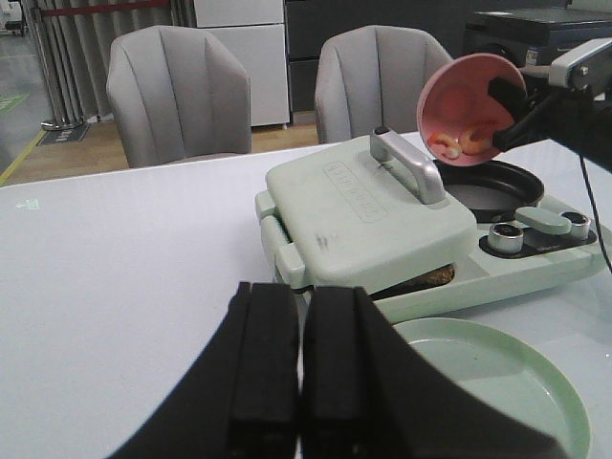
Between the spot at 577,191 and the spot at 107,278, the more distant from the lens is the spot at 577,191.
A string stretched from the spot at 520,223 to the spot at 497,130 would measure 12 cm.
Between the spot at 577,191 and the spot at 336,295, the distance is 76 cm.
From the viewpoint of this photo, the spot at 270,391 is 8 cm away.
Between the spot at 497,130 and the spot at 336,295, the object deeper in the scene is the spot at 497,130.
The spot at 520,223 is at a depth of 53 cm.
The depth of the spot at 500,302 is 51 cm.
